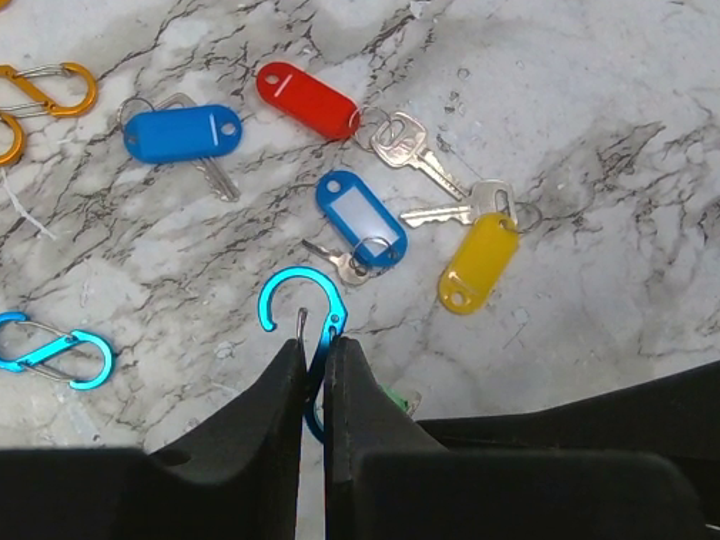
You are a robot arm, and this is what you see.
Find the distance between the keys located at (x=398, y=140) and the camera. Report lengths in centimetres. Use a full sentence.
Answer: The depth of the keys located at (x=398, y=140) is 25.1 cm.
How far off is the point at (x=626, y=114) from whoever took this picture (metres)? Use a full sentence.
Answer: The range from the camera to the point at (x=626, y=114) is 0.270 m.
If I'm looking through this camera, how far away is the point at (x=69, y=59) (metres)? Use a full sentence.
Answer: The point at (x=69, y=59) has a depth from the camera of 0.235 m.
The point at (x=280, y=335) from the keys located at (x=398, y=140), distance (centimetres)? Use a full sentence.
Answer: Between the point at (x=280, y=335) and the keys located at (x=398, y=140), the distance is 10.1 cm.
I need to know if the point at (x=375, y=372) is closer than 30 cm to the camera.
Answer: yes
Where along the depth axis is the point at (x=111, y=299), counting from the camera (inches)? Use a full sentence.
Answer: The distance between the lens and the point at (x=111, y=299) is 8.9 in.
